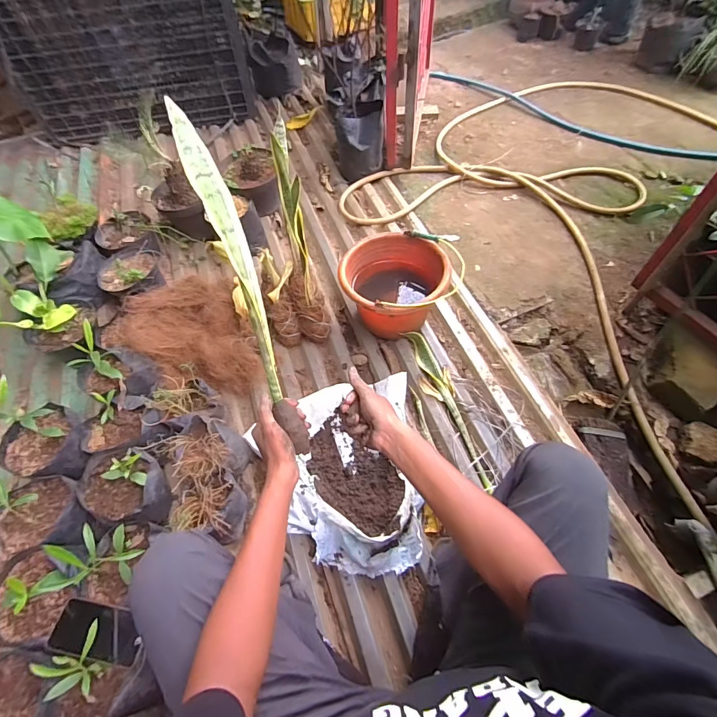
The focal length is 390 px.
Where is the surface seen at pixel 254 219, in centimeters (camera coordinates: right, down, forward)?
(-33.6, -44.9, 125.4)

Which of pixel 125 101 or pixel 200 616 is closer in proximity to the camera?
pixel 200 616

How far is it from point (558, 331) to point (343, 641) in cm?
93.2

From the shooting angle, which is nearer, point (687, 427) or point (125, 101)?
point (687, 427)

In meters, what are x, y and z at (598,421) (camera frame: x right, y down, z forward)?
(0.603, 0.159, 0.979)

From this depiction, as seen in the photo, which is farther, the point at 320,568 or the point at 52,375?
the point at 52,375

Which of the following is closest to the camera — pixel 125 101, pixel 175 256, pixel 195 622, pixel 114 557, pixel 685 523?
pixel 195 622

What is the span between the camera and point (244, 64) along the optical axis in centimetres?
165.9

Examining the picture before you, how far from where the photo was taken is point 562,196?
139.8cm

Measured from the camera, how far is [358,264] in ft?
3.447

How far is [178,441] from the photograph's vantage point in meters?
0.874

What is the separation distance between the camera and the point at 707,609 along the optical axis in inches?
28.69

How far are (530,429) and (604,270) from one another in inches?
24.46

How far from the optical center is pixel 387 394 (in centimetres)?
95.8

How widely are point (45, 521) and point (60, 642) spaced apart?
8.60 inches

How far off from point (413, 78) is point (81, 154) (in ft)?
4.644

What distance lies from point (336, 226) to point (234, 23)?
968mm

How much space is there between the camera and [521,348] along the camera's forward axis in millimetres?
1084

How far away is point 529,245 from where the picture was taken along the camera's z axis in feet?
4.237

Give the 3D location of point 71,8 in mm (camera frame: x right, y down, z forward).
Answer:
(-1043, -1269, 1411)

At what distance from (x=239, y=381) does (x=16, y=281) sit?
0.684 metres

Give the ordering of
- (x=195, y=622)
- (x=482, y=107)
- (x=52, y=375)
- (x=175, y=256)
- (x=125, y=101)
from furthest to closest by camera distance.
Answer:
1. (x=482, y=107)
2. (x=125, y=101)
3. (x=175, y=256)
4. (x=52, y=375)
5. (x=195, y=622)

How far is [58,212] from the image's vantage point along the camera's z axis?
1.183 metres
